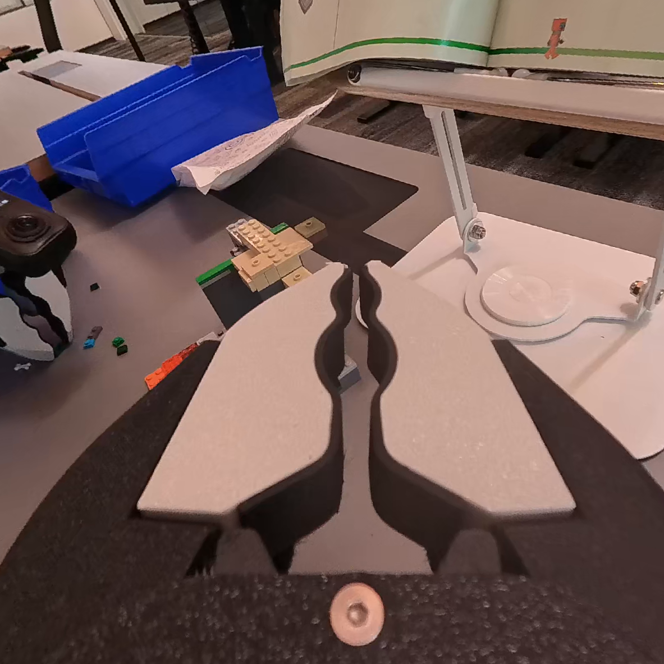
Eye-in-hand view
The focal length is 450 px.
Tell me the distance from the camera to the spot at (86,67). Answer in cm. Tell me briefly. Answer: It's about 118.0cm away.
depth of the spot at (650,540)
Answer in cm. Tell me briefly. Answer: Around 6.0cm.
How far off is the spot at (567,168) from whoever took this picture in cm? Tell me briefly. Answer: 160.8cm from the camera.
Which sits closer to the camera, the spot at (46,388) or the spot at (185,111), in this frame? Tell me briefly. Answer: The spot at (46,388) is in front.
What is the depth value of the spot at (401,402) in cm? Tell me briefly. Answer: That's 8.2cm.
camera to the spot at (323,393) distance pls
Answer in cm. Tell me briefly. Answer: I'd estimate 8.4cm.
